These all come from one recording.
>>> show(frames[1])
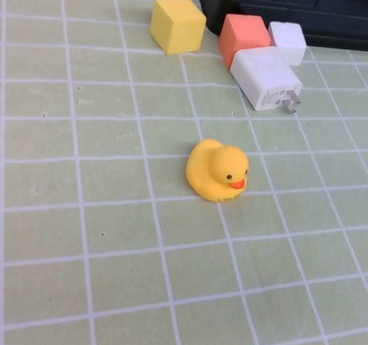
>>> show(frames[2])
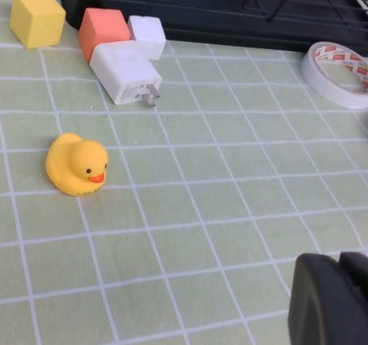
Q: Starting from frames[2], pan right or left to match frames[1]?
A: left
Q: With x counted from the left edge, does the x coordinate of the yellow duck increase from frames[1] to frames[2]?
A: no
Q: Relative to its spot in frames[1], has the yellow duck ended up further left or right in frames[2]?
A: left
